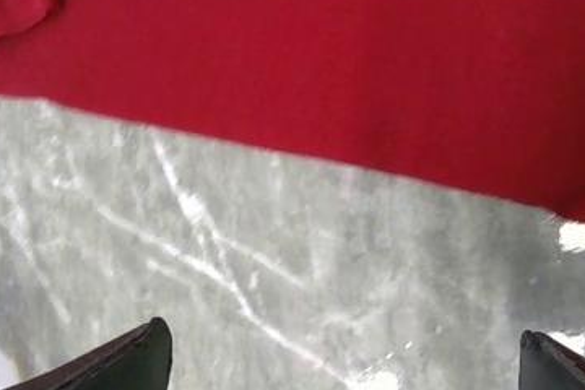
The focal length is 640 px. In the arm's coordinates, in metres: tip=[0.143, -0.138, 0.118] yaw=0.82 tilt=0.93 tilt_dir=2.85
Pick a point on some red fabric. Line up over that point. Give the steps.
Red fabric: pixel (541, 39)
Going straight down, the gripper lands at: (504, 295)
Error right in the image ≈ 0.013 m
Error up in the image ≈ 0.093 m
Image right, in the arm's axes = (cos(yaw), sin(yaw)) = (cos(0.82), sin(0.82)) = (0.682, 0.731)
Image up, in the arm's axes = (-sin(yaw), cos(yaw)) = (-0.731, 0.682)
Move = error right × image right + error up × image up = 0.013 × (0.682, 0.731) + 0.093 × (-0.731, 0.682) = (-0.059, 0.073) m
Target = tip + move = (0.143, -0.138) + (-0.059, 0.073) = (0.084, -0.065) m
Length of the move = √((-0.059)² + 0.073²) = 0.094 m
Lined up before the move (within 0.02 m)? 0.094 ≥ 0.02, so no
